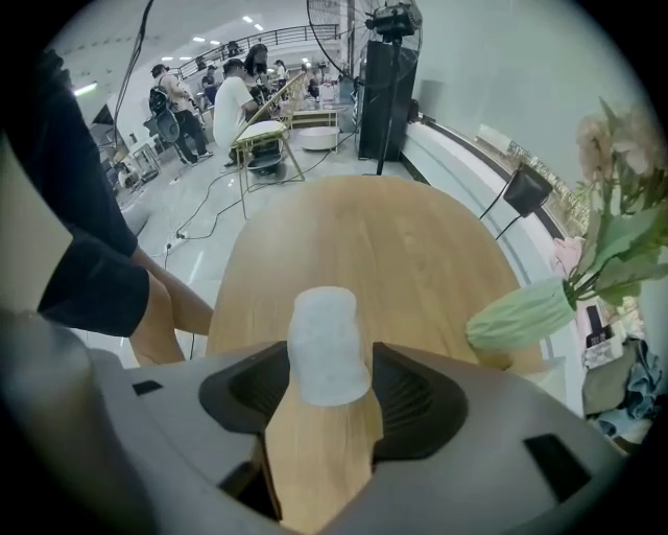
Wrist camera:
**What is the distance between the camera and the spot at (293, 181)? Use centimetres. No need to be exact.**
116 centimetres

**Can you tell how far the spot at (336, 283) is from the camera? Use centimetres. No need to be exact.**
20 centimetres

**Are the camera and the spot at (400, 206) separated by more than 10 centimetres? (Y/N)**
Y

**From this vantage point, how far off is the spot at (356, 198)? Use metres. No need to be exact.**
0.29 metres

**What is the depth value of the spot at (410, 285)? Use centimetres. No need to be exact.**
19 centimetres

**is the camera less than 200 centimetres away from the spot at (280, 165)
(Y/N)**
Y

